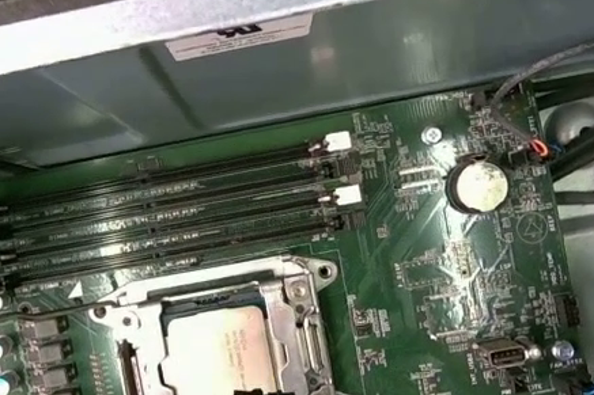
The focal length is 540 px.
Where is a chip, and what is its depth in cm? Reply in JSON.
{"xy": [220, 348], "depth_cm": 21.3}
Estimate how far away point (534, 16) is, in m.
0.14
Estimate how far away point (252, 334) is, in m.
0.21
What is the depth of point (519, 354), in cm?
20.5
